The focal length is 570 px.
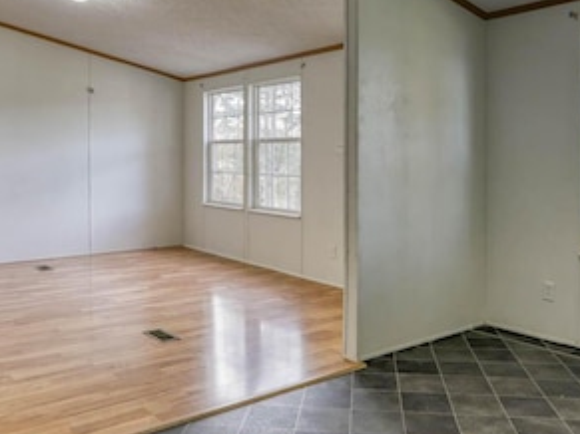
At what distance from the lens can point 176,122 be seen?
7699mm

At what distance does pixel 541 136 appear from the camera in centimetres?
387

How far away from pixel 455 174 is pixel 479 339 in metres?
1.15

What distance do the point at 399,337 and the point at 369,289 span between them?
0.45 meters

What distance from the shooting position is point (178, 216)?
788 cm

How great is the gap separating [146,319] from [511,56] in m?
3.32

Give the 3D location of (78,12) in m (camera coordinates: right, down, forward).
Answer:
(-2.10, -2.04, 5.41)

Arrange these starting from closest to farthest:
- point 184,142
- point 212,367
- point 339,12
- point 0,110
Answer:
point 212,367 → point 339,12 → point 0,110 → point 184,142

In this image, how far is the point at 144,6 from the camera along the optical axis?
4909 mm

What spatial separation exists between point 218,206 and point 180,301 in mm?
2422

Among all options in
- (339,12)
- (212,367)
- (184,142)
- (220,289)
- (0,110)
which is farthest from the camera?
(184,142)

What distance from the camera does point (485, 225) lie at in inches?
168

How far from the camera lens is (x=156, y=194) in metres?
7.65

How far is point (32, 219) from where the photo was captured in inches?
263

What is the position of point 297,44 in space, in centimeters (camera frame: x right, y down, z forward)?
(8, -172, 545)

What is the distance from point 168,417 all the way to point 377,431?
0.98 m

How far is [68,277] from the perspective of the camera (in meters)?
5.81

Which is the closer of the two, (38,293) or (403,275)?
(403,275)

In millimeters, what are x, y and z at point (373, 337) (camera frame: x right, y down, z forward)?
(514, 724, 3583)

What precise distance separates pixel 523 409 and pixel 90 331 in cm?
281

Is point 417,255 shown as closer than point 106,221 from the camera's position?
Yes

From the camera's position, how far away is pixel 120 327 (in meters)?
4.18
